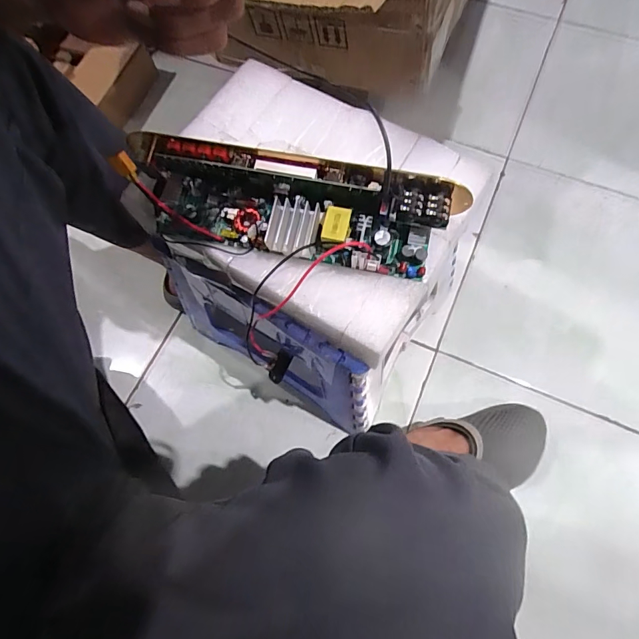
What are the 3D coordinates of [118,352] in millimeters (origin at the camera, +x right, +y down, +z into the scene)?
(-314, 50, 693)

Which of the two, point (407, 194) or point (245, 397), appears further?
point (245, 397)

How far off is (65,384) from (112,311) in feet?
1.112

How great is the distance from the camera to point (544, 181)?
748 mm

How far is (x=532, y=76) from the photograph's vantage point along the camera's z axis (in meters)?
0.815

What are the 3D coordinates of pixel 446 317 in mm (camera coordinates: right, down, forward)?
(203, -5, 687)

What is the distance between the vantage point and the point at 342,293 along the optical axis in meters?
0.365

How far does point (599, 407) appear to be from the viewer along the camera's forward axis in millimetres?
619

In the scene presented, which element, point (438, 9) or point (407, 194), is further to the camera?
point (438, 9)

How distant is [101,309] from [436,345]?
542mm

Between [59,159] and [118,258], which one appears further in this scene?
[118,258]

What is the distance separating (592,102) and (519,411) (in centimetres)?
63.0

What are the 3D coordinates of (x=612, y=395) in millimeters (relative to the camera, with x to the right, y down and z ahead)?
(427, 109, 625)

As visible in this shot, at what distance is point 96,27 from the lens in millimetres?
201

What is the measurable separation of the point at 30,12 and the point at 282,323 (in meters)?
0.285

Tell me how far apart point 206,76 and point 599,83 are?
78.2 centimetres

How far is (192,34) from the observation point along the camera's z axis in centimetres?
19.1

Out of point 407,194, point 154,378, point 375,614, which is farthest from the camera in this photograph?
point 154,378

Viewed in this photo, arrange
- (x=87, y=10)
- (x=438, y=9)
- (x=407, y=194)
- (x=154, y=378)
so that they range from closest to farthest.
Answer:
(x=87, y=10) → (x=407, y=194) → (x=438, y=9) → (x=154, y=378)

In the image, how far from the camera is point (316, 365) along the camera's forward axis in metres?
0.477

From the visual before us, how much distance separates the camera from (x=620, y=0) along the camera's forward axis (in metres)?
0.954

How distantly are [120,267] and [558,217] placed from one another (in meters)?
0.764

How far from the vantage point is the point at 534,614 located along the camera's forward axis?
1.809 ft
